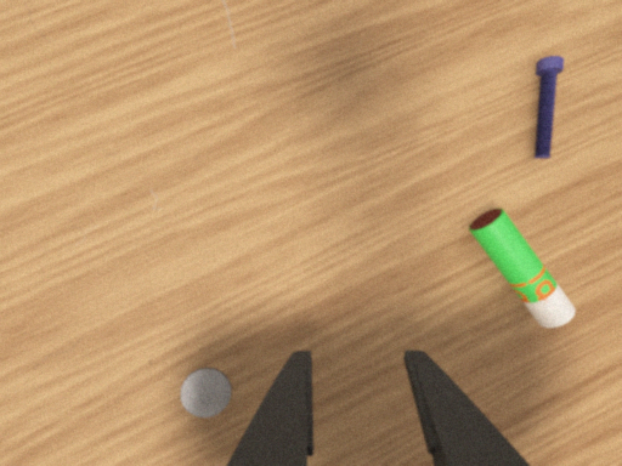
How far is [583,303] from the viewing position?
0.160m

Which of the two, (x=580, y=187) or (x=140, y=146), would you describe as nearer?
(x=140, y=146)

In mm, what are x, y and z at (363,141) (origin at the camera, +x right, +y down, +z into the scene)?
(20, -35, 143)

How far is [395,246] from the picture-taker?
0.147m

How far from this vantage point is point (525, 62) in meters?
0.150

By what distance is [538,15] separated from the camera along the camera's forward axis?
150 mm

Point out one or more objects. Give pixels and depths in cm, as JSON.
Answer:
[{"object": "battery", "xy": [521, 268], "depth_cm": 14.0}, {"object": "coin", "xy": [205, 392], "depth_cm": 13.8}, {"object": "bolt", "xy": [546, 103], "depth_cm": 14.5}]

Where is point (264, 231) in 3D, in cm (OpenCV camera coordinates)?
(-1.7, -0.1, 14.0)

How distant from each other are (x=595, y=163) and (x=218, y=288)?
0.533ft

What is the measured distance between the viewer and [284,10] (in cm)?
13.7

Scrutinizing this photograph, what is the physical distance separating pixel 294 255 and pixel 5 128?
107 mm

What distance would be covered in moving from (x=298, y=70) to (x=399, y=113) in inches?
1.63

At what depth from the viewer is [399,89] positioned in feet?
0.472

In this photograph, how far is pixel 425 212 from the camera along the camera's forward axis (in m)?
0.148

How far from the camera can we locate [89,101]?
0.425ft

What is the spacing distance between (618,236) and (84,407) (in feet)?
0.732
